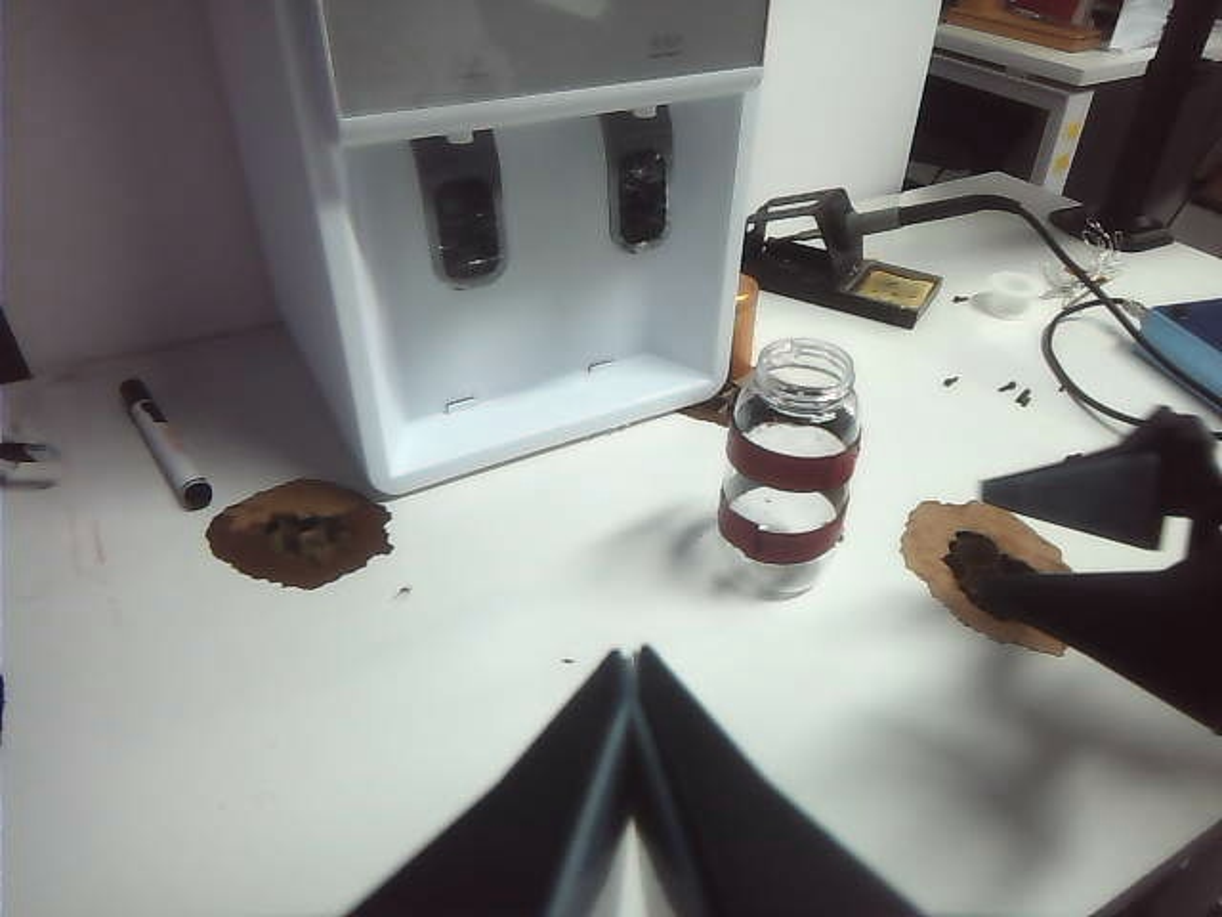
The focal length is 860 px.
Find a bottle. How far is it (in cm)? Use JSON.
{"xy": [795, 428], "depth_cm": 40.3}
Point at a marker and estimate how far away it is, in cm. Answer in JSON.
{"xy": [193, 491], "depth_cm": 52.3}
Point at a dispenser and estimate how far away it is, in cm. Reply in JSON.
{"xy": [499, 186], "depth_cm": 46.3}
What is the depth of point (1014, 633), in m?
0.45
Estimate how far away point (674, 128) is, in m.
0.50
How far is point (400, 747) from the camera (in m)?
0.40
